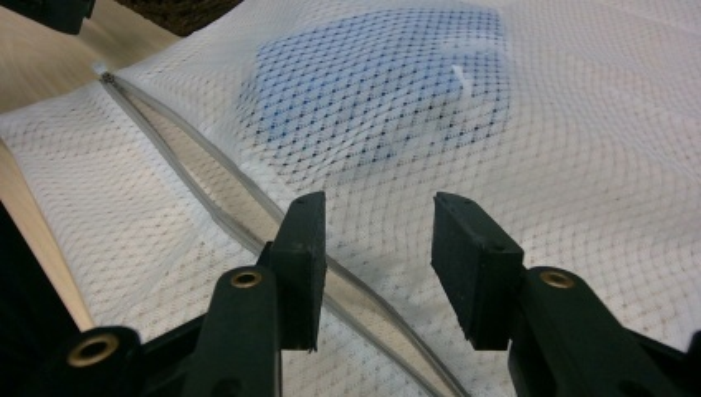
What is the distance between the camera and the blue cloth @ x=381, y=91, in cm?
18.8 centimetres or so.

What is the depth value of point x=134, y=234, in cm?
Roughly 19.7 centimetres from the viewpoint.

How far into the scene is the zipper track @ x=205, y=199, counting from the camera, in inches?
About 8.2 inches from the camera.

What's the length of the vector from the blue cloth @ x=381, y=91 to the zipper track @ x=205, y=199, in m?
It comes to 0.117 metres.

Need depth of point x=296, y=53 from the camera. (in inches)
Somewhere near 8.2 inches.

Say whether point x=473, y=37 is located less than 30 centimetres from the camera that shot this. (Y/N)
Y

